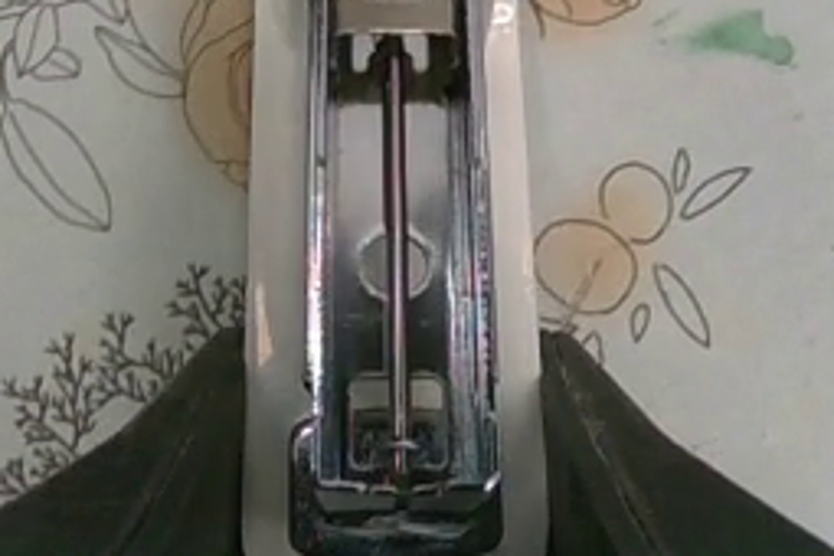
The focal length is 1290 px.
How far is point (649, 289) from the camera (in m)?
0.155
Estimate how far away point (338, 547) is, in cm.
11.8
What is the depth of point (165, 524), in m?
0.089
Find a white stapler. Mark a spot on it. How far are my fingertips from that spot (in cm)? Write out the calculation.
Where the fingertips would meet: at (398, 363), depth ≈ 14.9 cm
White stapler: at (397, 462), depth ≈ 11.8 cm
Ahead = object depth - fingertip depth = 11.8 - 14.9 = -3.1 cm
Right of the fingertips ≈ 0.0 cm
Down from the fingertips ≈ 0.5 cm
Distance = √(ahead² + right² + down²) = √((-3.1)² + 0.0² + 0.5²) = 3.1 cm
